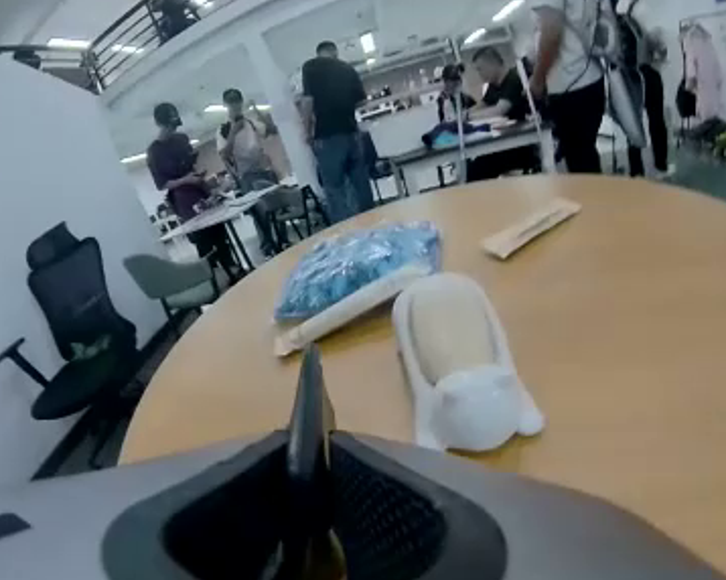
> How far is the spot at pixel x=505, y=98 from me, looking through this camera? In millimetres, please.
About 1711mm
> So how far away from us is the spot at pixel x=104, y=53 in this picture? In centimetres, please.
About 249.8cm
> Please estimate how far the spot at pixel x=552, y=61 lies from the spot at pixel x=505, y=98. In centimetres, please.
About 55.0cm
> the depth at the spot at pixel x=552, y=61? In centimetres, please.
About 117.7cm
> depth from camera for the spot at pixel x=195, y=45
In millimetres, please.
About 2481mm
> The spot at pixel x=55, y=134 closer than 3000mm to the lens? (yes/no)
Yes
